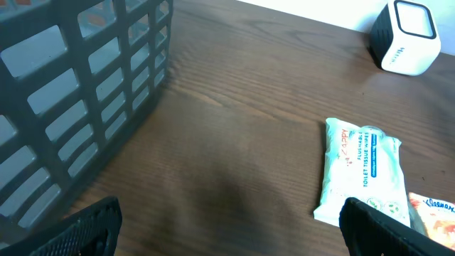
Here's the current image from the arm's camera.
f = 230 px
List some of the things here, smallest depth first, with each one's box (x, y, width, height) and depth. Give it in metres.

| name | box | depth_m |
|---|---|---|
| gray plastic basket | [0, 0, 173, 248] | 0.122 |
| orange and white packet | [409, 193, 46, 57] | 0.210 |
| white wet wipes packet | [314, 118, 96, 109] | 0.228 |
| white and black cube device | [370, 0, 71, 75] | 0.385 |

